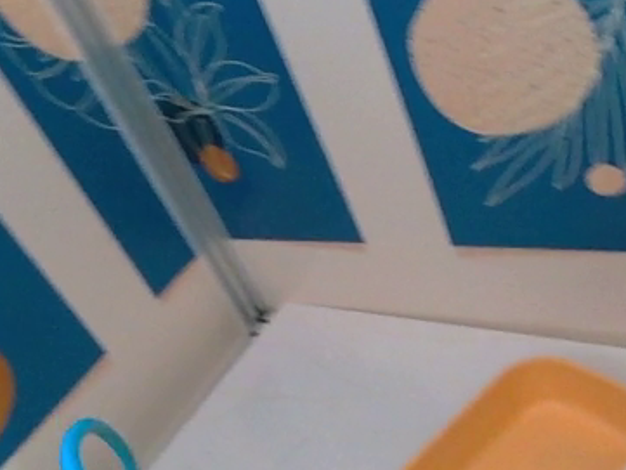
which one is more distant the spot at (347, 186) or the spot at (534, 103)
spot at (347, 186)

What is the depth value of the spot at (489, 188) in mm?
729

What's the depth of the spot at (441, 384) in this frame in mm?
815

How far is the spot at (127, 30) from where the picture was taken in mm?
871

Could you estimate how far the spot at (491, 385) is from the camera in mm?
697

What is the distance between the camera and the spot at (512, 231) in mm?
749

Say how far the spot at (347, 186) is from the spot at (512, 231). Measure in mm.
205

